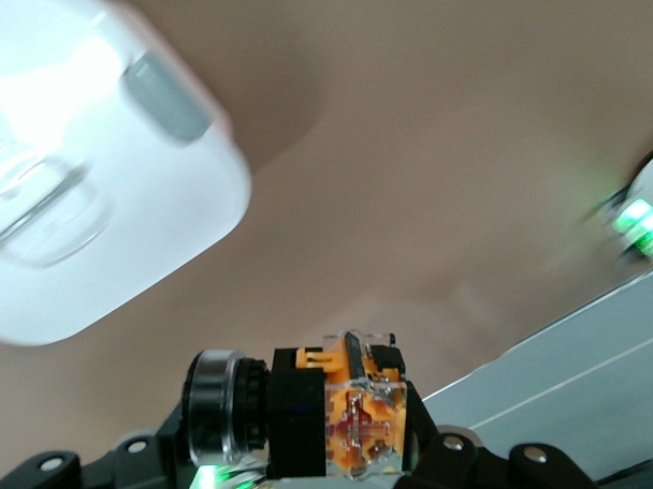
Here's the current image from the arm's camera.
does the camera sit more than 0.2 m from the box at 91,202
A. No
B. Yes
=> B
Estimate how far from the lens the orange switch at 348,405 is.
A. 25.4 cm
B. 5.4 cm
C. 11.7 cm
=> C
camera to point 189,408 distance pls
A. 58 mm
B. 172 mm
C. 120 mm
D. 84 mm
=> C
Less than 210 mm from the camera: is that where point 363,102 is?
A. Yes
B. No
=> B
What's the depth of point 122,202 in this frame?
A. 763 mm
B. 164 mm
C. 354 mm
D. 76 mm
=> C
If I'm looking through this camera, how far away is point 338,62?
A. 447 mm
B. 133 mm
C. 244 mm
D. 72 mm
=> A
